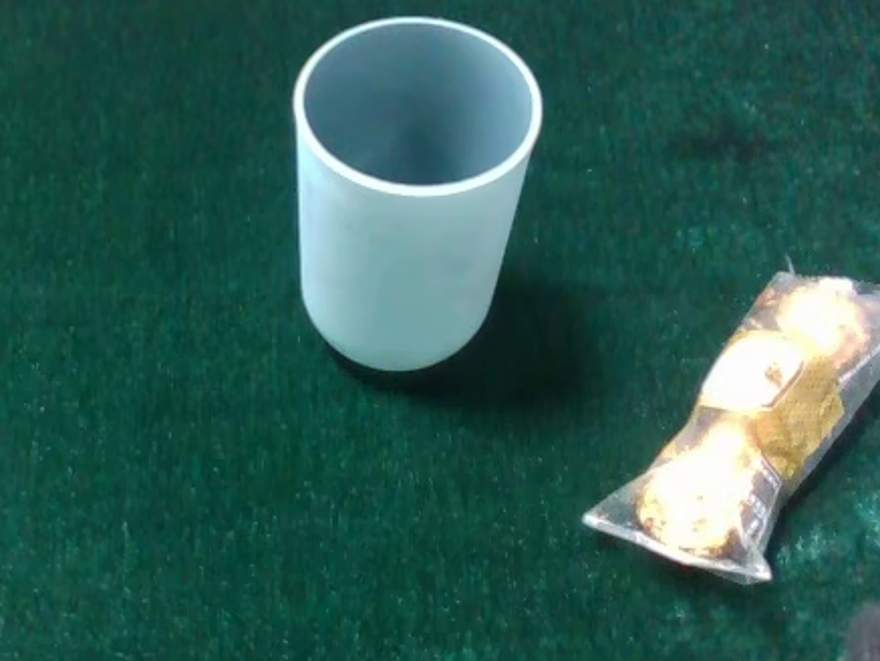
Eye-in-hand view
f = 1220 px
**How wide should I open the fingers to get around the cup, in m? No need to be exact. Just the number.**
0.07

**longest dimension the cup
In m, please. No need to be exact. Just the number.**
0.11

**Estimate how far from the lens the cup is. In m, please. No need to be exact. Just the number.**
0.34

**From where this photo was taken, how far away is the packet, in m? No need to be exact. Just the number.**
0.38

